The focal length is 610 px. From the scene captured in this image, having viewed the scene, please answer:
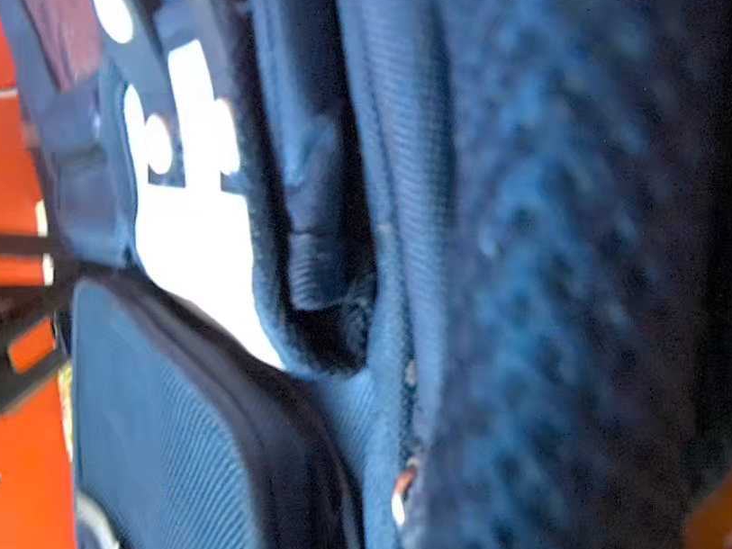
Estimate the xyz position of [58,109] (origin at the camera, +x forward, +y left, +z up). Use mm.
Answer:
(313, 127, 69)

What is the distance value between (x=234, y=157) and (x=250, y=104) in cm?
1.3

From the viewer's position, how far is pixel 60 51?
0.936ft

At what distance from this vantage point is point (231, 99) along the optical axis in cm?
11.9

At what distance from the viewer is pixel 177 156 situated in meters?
0.16

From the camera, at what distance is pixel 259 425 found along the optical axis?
150mm

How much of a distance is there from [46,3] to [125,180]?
0.10 meters

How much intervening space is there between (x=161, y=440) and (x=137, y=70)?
93 millimetres

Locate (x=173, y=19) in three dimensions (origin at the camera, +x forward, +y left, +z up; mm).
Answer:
(144, 38, 51)

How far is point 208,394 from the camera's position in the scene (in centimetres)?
16.0

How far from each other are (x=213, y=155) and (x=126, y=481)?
0.444 ft

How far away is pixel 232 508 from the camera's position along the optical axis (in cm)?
15.1

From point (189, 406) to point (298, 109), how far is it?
0.310 ft

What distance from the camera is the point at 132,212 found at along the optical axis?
0.769ft

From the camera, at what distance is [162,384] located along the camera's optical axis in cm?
18.7

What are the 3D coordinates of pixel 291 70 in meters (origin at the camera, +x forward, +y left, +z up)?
(0.096, 0.010, 0.029)

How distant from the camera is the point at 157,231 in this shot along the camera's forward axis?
198 mm
